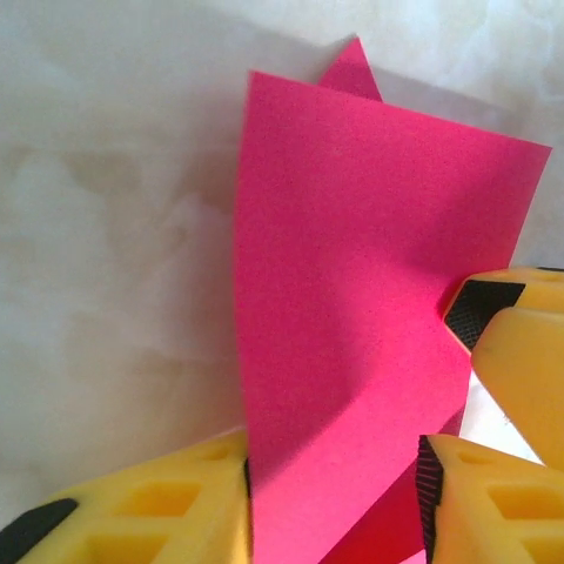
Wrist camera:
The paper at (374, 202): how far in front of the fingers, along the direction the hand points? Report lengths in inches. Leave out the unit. 1.0
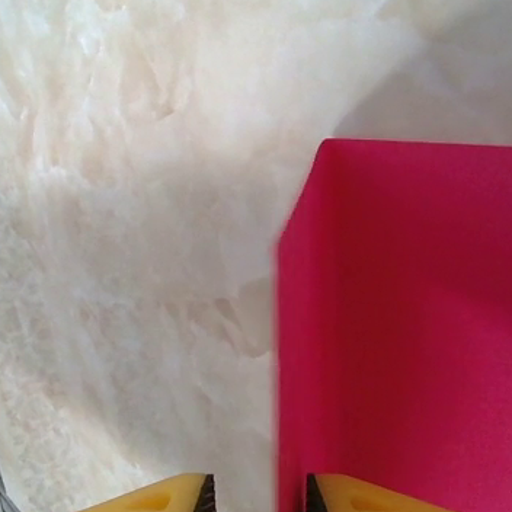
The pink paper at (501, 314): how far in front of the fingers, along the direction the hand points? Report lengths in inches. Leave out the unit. 1.2
